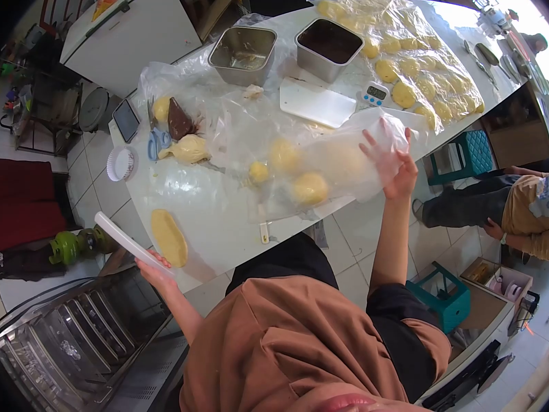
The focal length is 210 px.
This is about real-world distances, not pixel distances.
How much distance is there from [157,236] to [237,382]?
1.520 feet

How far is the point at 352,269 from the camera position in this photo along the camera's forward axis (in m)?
1.336

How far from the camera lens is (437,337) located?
0.148m

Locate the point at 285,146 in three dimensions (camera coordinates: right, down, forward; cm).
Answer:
(2.2, -12.3, 42.6)

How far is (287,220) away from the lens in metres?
0.490

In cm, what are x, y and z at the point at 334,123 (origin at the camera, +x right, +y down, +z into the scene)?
(13.3, -18.7, 43.9)

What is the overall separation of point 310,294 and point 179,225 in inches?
15.55

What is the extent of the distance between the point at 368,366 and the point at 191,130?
55.4 centimetres

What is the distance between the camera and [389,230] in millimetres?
366

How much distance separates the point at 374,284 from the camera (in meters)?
0.388

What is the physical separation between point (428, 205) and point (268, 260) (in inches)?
53.29

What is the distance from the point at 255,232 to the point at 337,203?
0.206m

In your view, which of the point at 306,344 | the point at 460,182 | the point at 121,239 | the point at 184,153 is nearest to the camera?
the point at 306,344

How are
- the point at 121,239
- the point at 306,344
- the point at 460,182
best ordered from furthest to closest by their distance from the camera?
the point at 460,182 > the point at 121,239 > the point at 306,344

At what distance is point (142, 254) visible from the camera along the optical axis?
0.386 m

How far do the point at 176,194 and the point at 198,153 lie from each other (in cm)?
12.4

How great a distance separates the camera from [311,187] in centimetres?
43.1

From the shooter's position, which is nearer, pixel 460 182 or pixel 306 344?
pixel 306 344

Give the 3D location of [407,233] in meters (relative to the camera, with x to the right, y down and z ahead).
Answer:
(0.257, 0.054, 0.352)

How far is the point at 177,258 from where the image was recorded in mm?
504

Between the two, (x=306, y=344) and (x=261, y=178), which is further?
(x=261, y=178)

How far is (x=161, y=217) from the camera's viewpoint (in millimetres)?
503
